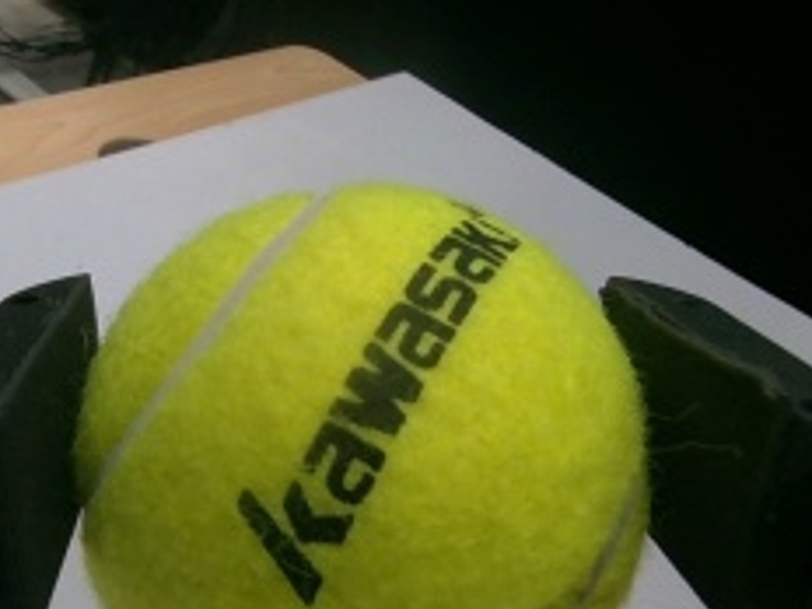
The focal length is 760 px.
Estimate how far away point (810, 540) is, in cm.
8.0
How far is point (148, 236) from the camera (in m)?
0.380
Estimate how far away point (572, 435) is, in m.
0.078
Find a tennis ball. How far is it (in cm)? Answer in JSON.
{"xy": [362, 456], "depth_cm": 7.5}
